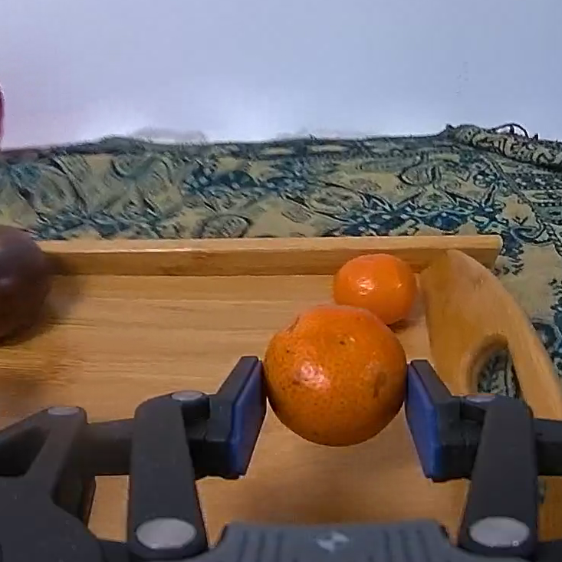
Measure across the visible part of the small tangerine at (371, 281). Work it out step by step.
True span ~ 3.7 cm
Edges: (340, 268), (415, 301)
Span in the image = sqrt((415 - 340)**2 + (301 - 268)**2) = 82 px
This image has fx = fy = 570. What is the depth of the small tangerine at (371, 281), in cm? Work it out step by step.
Depth = focal length * true span / span in the image = 570 * 3.7 / 82 = 25.7 cm
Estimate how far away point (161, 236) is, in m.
0.356
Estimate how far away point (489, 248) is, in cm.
28.9
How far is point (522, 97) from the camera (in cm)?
60.6
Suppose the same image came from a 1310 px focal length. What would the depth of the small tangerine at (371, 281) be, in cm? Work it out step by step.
Depth = focal length * true span / span in the image = 1310 * 3.7 / 82 = 59.1 cm
